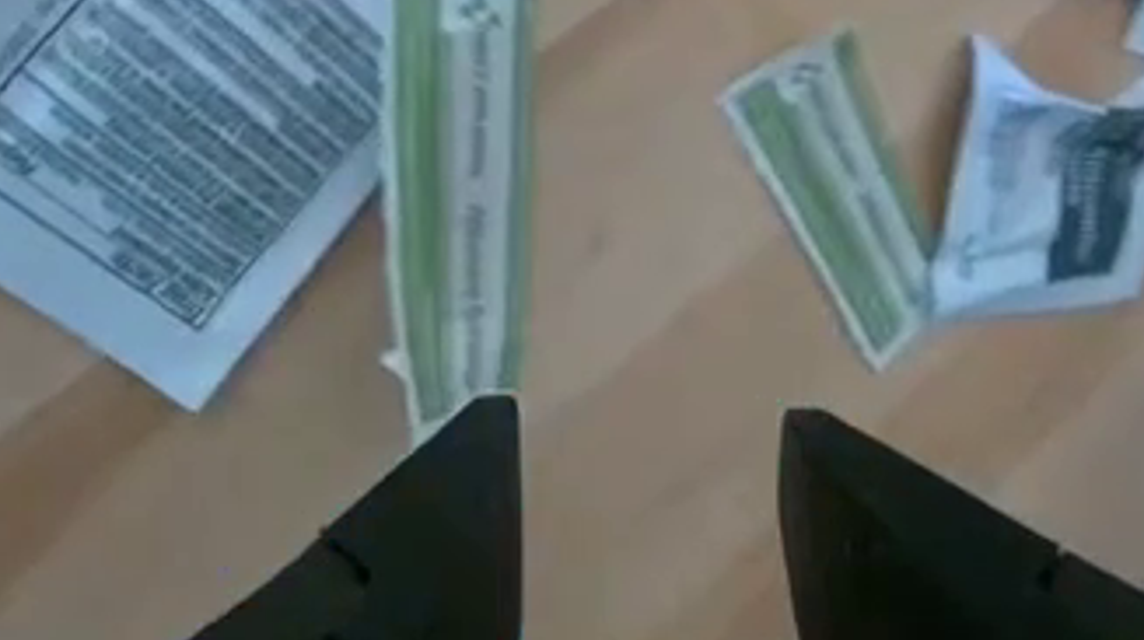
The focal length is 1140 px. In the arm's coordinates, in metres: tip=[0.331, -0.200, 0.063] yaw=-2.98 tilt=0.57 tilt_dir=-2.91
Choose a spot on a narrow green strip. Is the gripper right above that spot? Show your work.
Narrow green strip: at (460, 190)
Going straight down, the gripper lands at: (436, 303)
Gap right in the picture: about 0.004 m
Gap up in the picture: about 0.014 m
Picture right, in the arm's axes = (cos(yaw), sin(yaw)) = (cos(-2.98), sin(-2.98)) = (-0.987, -0.161)
Picture up, in the arm's axes = (-sin(yaw), cos(yaw)) = (0.161, -0.987)
Move = gap right * picture right + gap up * picture up = 0.004 * (-0.987, -0.161) + 0.014 * (0.161, -0.987) = (-0.002, -0.014) m
Target = tip + move = (0.331, -0.200) + (-0.002, -0.014) = (0.329, -0.214) m
Distance to move = sqrt((-0.002)^2 + (-0.014)^2) = 0.014 m
Lined up (within 0.02 m)? 0.014 < 0.02, so yes
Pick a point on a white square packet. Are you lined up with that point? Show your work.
White square packet: at (152, 71)
Going straight down, the gripper lands at: (436, 303)
Gap right in the picture: about -0.032 m
Gap up in the picture: about 0.033 m
Picture right, in the arm's axes = (cos(yaw), sin(yaw)) = (cos(-2.98), sin(-2.98)) = (-0.987, -0.161)
Picture up, in the arm's axes = (-sin(yaw), cos(yaw)) = (0.161, -0.987)
Move = gap right * picture right + gap up * picture up = -0.032 * (-0.987, -0.161) + 0.033 * (0.161, -0.987) = (0.037, -0.027) m
Target = tip + move = (0.331, -0.200) + (0.037, -0.027) = (0.368, -0.227) m
Distance to move = sqrt(0.037^2 + (-0.027)^2) = 0.046 m
Lined up (within 0.02 m)? 0.046 >= 0.02, so no
